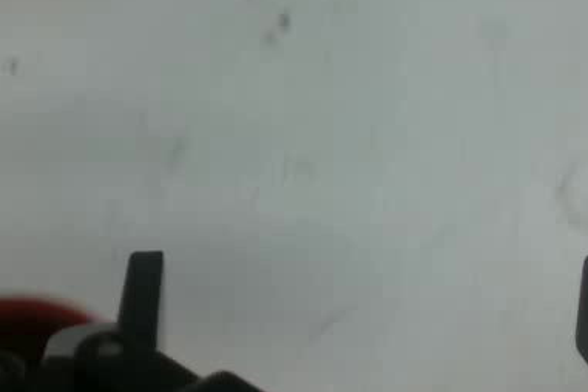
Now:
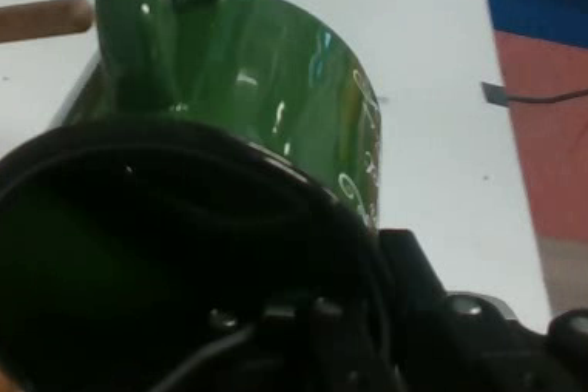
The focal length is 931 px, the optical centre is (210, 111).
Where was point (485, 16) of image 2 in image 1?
out of view
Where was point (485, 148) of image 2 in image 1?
out of view
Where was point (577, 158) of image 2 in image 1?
out of view
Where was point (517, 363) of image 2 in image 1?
on the gripper
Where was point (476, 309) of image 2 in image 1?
on the gripper
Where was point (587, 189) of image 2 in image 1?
out of view
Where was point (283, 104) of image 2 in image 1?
out of view
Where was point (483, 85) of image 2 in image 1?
out of view
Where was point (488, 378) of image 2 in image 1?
on the gripper
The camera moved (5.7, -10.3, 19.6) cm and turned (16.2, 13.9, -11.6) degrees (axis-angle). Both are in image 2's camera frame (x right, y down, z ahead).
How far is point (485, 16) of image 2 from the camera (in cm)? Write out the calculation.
Match in image 1: out of view, so can't triangulate
Depth ≈ 59.2 cm
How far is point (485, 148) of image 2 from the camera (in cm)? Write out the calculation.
Match in image 1: out of view, so can't triangulate
Depth ≈ 50.0 cm
